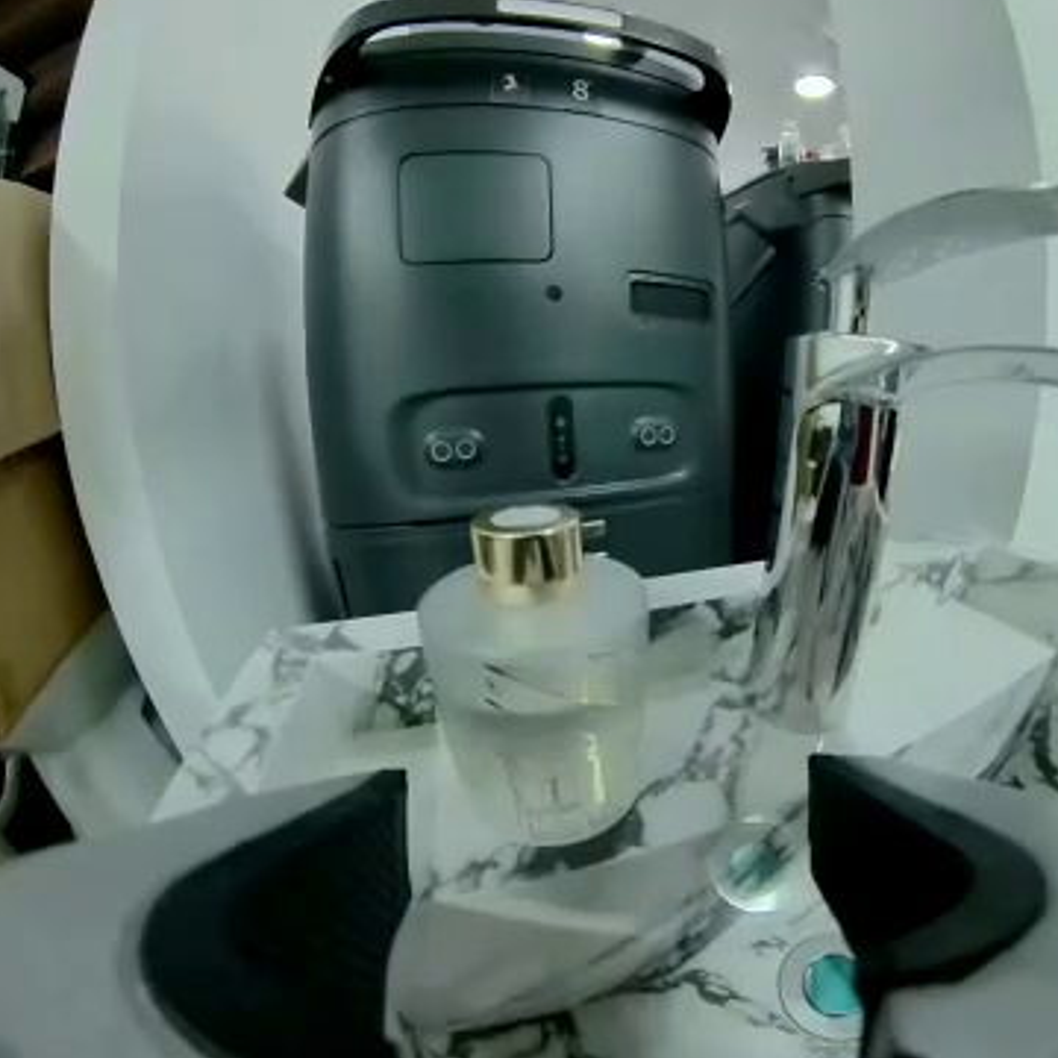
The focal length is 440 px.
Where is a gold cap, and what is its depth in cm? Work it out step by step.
Location: (524, 551)
Edges: (474, 553), (580, 553)
Apparent size = 580 - 474 = 106 px
Physical size ~ 2.9 cm
Depth = focal length * physical size / apparent size = 440 * 2.9 / 106 = 12.0 cm
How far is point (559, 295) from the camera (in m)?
0.434
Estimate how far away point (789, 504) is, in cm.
15.2
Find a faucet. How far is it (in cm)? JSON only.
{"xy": [853, 377], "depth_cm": 12.7}
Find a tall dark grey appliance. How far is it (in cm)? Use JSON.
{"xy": [506, 186], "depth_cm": 37.8}
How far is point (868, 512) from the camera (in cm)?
13.9
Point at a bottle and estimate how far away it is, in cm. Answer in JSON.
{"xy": [533, 639], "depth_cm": 10.9}
